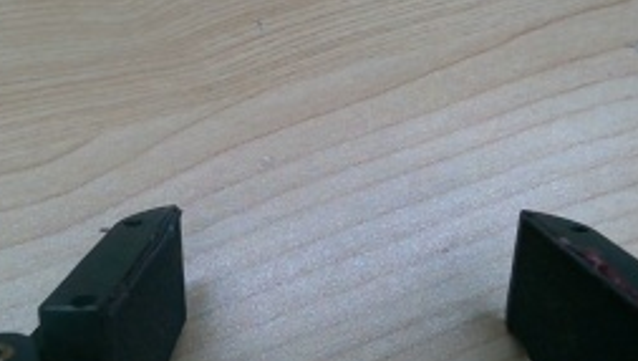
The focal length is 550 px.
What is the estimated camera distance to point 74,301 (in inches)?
2.41

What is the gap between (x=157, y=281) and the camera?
0.076m

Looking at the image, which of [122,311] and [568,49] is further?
[568,49]

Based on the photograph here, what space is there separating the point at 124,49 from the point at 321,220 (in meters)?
0.071

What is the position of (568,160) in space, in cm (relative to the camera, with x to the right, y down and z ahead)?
(5.9, -0.5, 13.2)

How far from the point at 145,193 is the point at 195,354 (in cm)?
3.9

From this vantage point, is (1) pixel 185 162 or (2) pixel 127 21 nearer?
(1) pixel 185 162

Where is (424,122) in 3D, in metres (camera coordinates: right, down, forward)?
(0.026, -0.014, 0.136)

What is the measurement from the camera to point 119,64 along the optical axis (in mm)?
141

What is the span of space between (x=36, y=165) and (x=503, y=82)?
0.116 meters

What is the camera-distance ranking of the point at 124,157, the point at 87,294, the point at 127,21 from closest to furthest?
the point at 87,294 → the point at 124,157 → the point at 127,21

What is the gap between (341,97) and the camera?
13.9 cm

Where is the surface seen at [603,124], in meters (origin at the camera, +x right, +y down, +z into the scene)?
(0.070, -0.013, 0.139)

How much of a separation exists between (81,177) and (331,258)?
5.9cm

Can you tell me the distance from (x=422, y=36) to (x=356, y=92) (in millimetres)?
28

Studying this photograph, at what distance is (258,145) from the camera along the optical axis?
130 mm

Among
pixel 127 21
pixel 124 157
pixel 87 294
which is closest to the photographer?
pixel 87 294

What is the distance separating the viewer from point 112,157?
4.93 inches

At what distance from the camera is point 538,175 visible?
13.0 centimetres

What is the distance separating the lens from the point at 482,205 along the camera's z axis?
0.124 m

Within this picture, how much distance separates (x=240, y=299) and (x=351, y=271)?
0.024 meters

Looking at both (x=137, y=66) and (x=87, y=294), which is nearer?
(x=87, y=294)

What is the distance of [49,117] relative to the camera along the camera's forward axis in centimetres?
13.0
